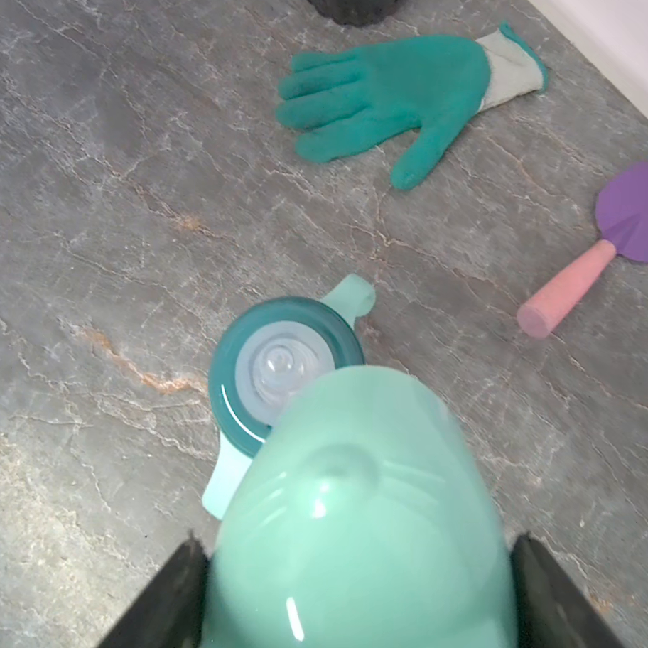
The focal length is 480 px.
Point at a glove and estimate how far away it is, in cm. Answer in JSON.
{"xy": [360, 94], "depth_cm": 38.2}
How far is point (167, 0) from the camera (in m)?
0.410
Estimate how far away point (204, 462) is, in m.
0.322
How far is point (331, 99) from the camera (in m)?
0.374
